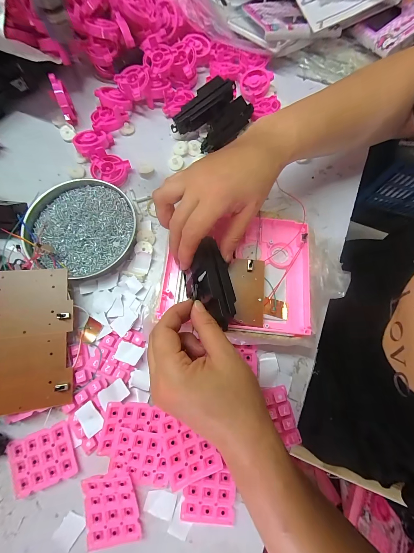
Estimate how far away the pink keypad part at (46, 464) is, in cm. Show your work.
Edge pixels: (11, 472), (74, 447)
Physical size ≈ 6.8 cm
Apparent size = sqrt((74 - 11)^2 + (472 - 447)^2) = 68 px
Focal length ≈ 240 px
Distance from the camera = focal length * physical size / apparent size = 240 * 6.8 / 68 = 24.0 cm
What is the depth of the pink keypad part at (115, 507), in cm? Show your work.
Edge pixels: (106, 473), (116, 545)
Physical size ≈ 6.8 cm
Apparent size = sqrt((116 - 106)^2 + (545 - 473)^2) = 73 px
Distance from the camera = focal length * physical size / apparent size = 240 * 6.8 / 73 = 22.4 cm
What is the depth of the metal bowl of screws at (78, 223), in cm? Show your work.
Edge pixels: (20, 229), (136, 229)
Physical size ≈ 15.0 cm
Apparent size = 136 - 20 = 116 px
Distance from the camera = focal length * physical size / apparent size = 240 * 15.0 / 116 = 31.0 cm
